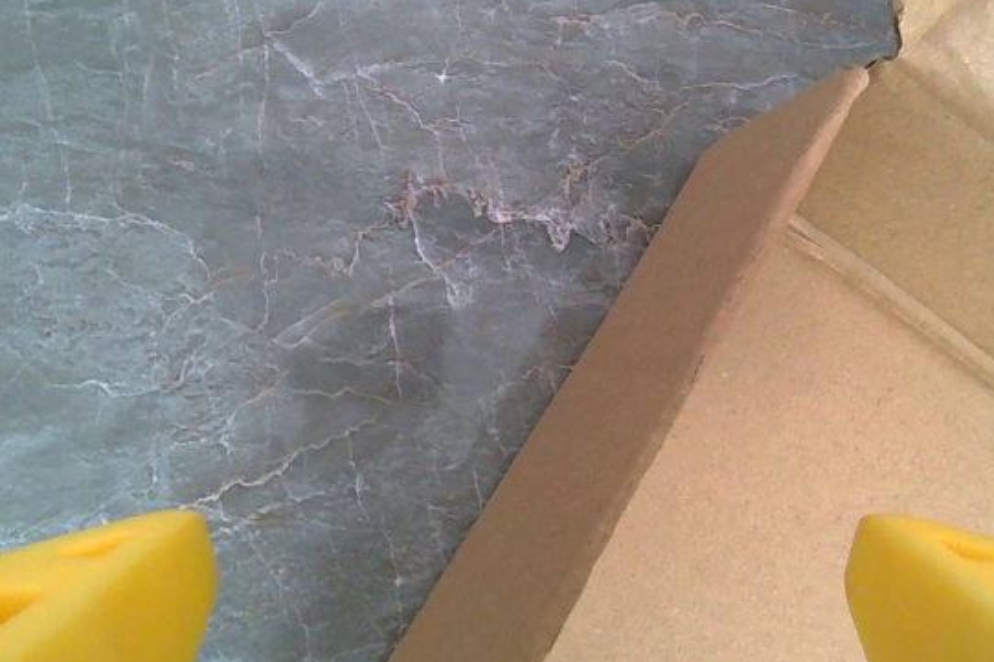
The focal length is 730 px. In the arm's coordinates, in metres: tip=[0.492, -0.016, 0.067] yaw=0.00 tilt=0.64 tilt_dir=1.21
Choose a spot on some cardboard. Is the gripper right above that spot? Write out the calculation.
Cardboard: at (469, 655)
Spot straight below the gripper: (466, 489)
Offset right in the image ≈ -0.005 m
Offset up in the image ≈ -0.018 m
Image right, in the arm's axes = (cos(yaw), sin(yaw)) = (cos(0.00), sin(0.00)) = (1.000, 0.000)
Image up, in the arm's axes = (-sin(yaw), cos(yaw)) = (0.000, 1.000)
Move = offset right × image right + offset up × image up = -0.005 × (1.000, 0.000) + (-0.018) × (0.000, 1.000) = (-0.005, -0.018) m
Target = tip + move = (0.492, -0.016) + (-0.005, -0.018) = (0.487, -0.034) m
Length of the move = √((-0.005)² + (-0.018)²) = 0.019 m
Lined up (within 0.02 m)? 0.019 < 0.02, so yes
